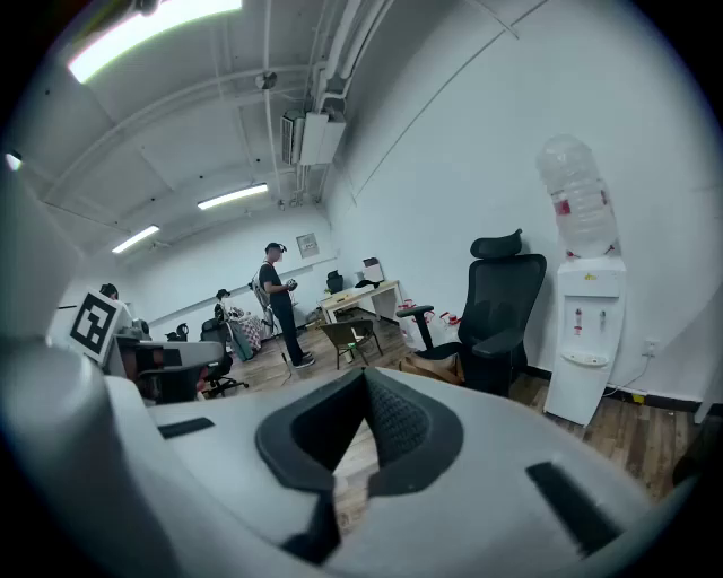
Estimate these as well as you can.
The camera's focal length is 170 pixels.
**Question:** Which sits further from the lens, the surface at (288,237) or the surface at (452,244)?
**Answer:** the surface at (288,237)

**Question:** how far apart the surface at (246,255) and the surface at (288,237)
A rough figure will do. Don't use digits.
**Answer:** four feet

**Question:** Depth of the surface at (306,265) from the viewer? A rough figure will do. Don't use digits.
**Answer:** thirteen feet

**Question:** Is the surface at (246,255) nearer than 8 feet to the camera or not? (Y/N)
**Answer:** N

**Question:** Does the surface at (347,186) appear closer to the camera than the surface at (269,226) in this picture? (Y/N)
**Answer:** Y

**Question:** How much distance separates the camera from the surface at (304,323)? A rough figure will do. Don't use digits.
**Answer:** thirteen feet

